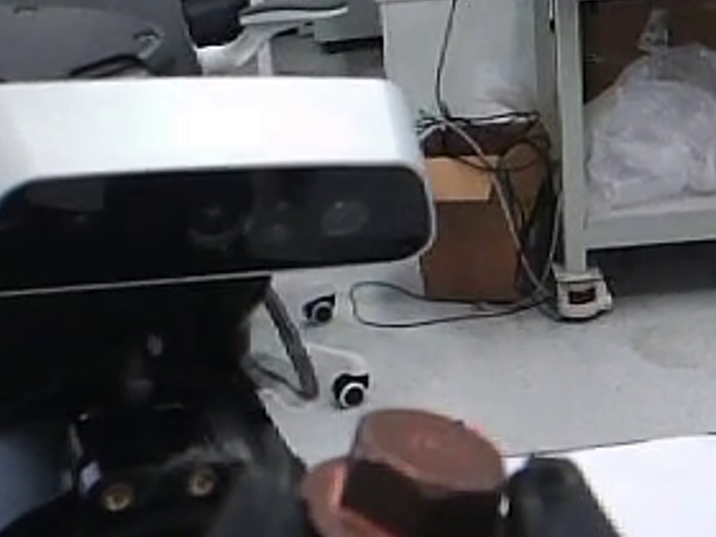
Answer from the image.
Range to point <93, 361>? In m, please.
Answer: ~0.199 m
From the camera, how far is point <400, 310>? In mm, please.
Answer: ~2522 mm
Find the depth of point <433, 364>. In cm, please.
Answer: ~230.1 cm
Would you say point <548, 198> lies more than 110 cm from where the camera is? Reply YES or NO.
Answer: YES
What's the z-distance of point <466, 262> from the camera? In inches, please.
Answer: ~96.9 in
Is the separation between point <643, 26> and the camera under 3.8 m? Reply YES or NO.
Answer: YES
